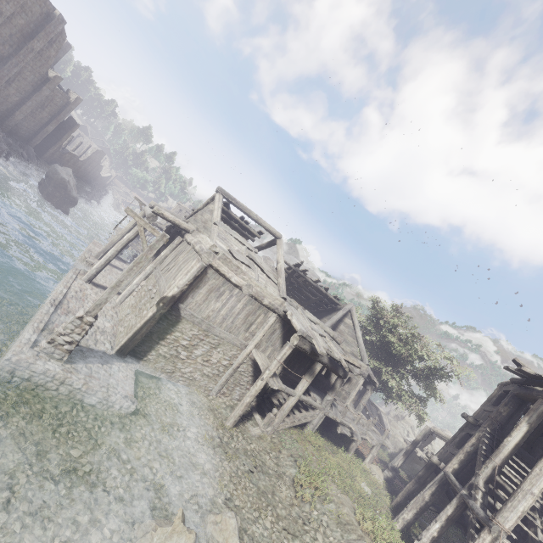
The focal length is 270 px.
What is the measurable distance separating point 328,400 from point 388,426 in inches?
1157

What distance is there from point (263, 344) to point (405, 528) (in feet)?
33.4

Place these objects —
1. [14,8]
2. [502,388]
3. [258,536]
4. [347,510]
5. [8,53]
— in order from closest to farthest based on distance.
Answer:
[258,536], [347,510], [502,388], [14,8], [8,53]

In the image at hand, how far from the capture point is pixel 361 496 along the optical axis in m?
12.7

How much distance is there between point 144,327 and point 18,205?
1811 centimetres

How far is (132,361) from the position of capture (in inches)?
453

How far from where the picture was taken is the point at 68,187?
29.7m

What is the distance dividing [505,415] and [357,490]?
7609 millimetres

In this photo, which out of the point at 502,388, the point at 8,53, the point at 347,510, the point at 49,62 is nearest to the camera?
the point at 347,510

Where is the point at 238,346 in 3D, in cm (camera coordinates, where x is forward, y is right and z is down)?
(1372, -165, 379)

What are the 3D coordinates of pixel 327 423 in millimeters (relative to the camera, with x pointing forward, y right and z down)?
(18781, 3903, 10535)

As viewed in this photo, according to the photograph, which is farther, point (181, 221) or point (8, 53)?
point (8, 53)

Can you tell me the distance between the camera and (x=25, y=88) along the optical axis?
2867cm

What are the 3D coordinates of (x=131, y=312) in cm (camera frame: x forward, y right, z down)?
(1305, -671, 198)

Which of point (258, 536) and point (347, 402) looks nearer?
point (258, 536)

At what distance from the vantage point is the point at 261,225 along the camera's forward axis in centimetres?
1712

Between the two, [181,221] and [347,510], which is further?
[181,221]

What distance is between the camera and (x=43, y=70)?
28750mm

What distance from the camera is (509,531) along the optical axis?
26.0ft

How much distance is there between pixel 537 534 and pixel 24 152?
50.4 m

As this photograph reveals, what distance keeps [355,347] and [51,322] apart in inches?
713

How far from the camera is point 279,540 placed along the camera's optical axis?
8055 mm

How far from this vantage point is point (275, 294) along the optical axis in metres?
13.9
